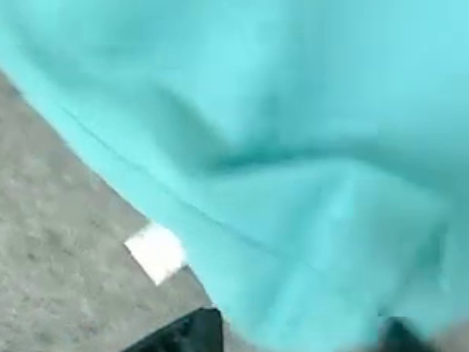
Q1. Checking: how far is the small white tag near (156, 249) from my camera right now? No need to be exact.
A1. 23 centimetres.

